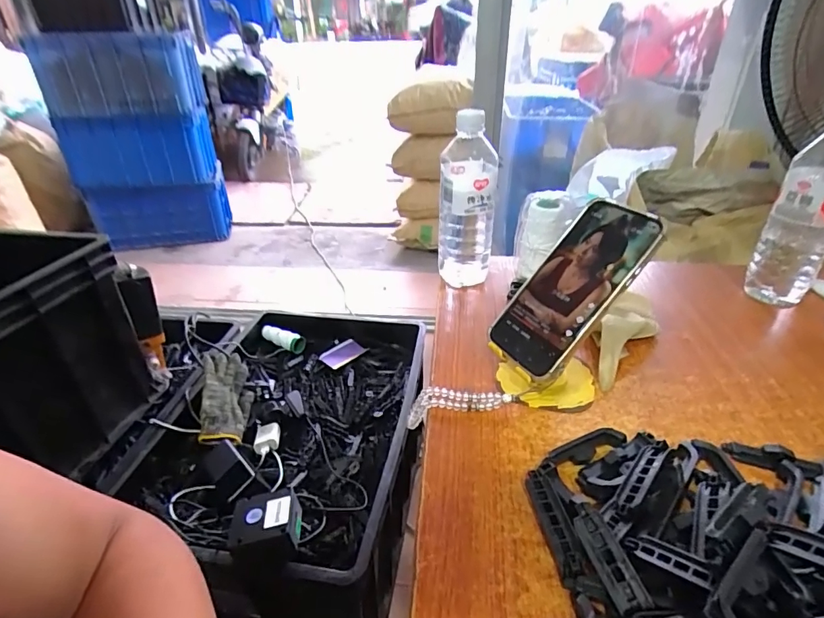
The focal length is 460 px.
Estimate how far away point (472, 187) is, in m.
0.54
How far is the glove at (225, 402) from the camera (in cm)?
85.6
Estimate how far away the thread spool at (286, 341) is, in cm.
106.3
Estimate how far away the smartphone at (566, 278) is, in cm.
40.7
